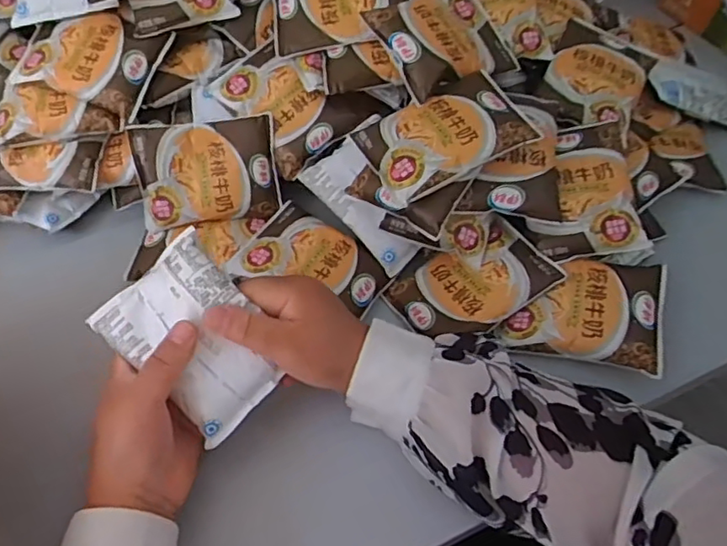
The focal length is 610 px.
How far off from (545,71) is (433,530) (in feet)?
1.425

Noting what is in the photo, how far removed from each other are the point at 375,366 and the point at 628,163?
0.991 ft

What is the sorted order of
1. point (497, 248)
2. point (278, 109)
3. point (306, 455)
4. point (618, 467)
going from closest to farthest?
point (618, 467), point (306, 455), point (497, 248), point (278, 109)

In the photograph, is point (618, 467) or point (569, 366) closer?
point (618, 467)

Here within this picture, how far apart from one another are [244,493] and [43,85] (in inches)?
16.11

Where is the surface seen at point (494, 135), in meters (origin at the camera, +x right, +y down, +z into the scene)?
(0.103, -0.109, 0.480)

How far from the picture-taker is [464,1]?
0.575 meters

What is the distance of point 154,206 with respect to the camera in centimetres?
56.2

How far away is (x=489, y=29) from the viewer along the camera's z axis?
0.576 m

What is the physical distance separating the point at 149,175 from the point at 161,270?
0.541ft

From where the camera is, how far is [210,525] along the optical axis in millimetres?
437

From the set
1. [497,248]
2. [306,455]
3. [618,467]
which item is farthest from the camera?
[497,248]

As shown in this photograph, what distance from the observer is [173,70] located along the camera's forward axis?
23.26 inches

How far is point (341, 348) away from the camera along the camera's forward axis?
41.9 centimetres

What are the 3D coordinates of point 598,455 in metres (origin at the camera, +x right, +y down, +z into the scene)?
(0.149, 0.115, 0.384)

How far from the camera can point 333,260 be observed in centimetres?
54.5

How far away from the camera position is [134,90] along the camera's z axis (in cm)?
56.0

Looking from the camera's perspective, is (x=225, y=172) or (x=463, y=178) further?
(x=225, y=172)

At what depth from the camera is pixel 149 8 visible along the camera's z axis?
56.6 centimetres

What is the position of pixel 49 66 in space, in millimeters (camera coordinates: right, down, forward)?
(-287, -189, 555)

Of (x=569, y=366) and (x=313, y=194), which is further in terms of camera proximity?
(x=313, y=194)

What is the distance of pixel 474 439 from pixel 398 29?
34.6 cm

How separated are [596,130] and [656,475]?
0.312 metres
